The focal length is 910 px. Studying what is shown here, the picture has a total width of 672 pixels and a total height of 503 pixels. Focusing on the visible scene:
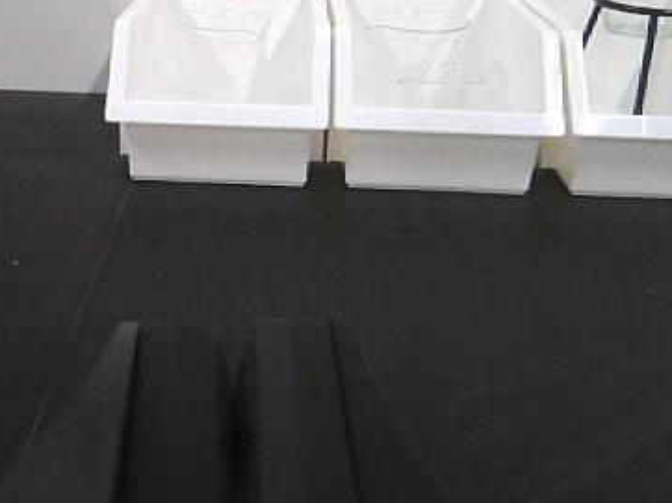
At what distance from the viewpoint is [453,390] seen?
17.74 inches

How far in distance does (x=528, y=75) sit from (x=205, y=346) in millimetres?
583

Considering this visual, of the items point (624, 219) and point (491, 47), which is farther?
point (491, 47)

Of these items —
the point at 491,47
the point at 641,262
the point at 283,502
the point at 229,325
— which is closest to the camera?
the point at 283,502

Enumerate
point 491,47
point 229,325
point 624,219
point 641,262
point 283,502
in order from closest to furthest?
1. point 283,502
2. point 229,325
3. point 641,262
4. point 624,219
5. point 491,47

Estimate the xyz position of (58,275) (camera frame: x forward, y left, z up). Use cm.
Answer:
(51.7, 15.8, -1.4)

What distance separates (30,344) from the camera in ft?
1.487

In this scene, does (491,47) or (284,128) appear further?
(491,47)

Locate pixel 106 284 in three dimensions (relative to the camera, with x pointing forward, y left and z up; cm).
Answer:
(50.9, 12.8, -1.9)

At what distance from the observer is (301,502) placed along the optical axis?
0.270 feet

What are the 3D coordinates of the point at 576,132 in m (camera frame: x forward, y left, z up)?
(0.626, -0.158, 0.080)

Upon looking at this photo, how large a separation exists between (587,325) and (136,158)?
31.4 cm

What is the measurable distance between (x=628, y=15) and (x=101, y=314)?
16.73 inches

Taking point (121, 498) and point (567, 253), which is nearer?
point (121, 498)

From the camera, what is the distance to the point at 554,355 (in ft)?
1.589

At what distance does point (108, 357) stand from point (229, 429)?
0.020 m

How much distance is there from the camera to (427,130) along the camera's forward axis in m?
0.618

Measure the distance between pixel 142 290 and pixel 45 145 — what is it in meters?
0.240

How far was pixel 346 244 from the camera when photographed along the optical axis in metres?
0.578

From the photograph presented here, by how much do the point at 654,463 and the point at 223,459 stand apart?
1.193 ft

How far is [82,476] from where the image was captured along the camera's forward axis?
0.272 feet

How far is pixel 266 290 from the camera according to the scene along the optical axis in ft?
1.707

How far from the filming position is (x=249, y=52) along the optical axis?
718 mm
